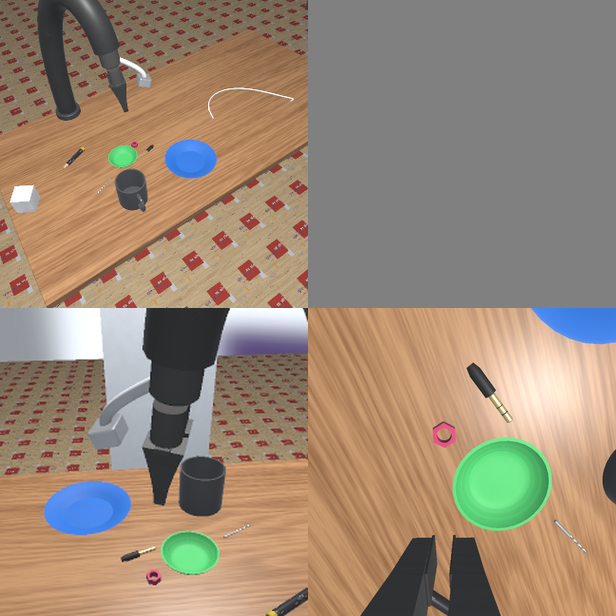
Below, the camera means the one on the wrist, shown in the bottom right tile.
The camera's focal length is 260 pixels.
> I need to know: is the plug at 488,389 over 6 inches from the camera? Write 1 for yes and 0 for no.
1
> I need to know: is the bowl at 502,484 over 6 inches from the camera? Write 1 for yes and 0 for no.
1
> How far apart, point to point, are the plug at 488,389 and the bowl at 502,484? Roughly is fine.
~4 inches
